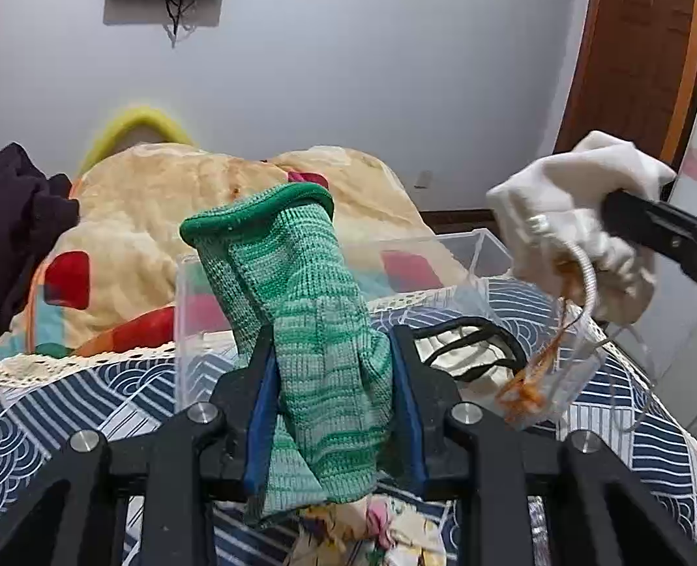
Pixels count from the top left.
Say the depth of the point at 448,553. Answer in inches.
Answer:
It's 7.4 in away.
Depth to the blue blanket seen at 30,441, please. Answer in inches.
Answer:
About 7.7 in from the camera.
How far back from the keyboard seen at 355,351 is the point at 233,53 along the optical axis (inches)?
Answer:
I can't spot any keyboard.
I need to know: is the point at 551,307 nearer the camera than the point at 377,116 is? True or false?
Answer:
true
